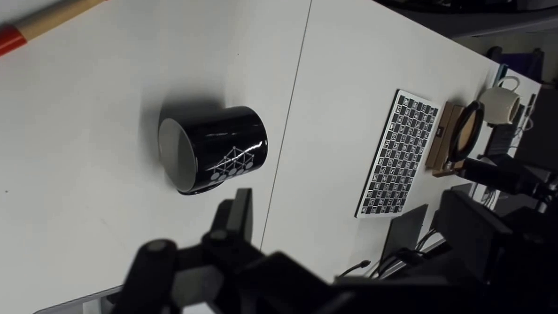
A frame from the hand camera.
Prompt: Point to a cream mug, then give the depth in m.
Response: column 499, row 104, 1.04 m

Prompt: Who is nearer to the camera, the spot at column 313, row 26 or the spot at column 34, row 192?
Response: The spot at column 34, row 192.

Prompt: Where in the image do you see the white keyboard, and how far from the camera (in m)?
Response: column 398, row 156, 0.80 m

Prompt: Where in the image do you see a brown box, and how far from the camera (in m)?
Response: column 442, row 137, 0.92 m

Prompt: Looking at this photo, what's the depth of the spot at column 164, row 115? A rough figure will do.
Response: 0.38 m.

